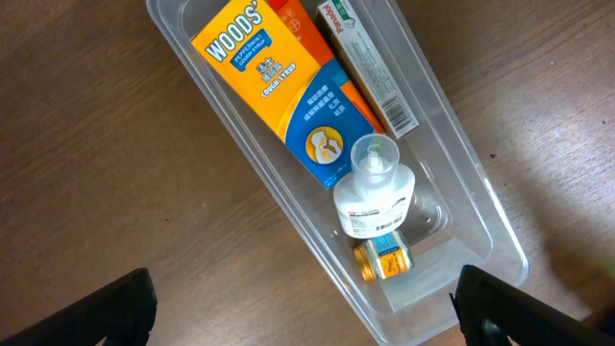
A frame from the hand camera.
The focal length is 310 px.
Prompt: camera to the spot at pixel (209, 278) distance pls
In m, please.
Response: About 0.335 m.

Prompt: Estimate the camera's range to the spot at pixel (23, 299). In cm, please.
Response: About 33.3 cm.

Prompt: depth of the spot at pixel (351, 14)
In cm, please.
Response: About 23.3 cm.

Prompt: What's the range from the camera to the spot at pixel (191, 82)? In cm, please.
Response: About 29.4 cm.

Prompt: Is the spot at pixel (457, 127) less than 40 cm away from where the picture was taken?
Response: Yes.

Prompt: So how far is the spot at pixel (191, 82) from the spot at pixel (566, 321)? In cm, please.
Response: About 30.6 cm.

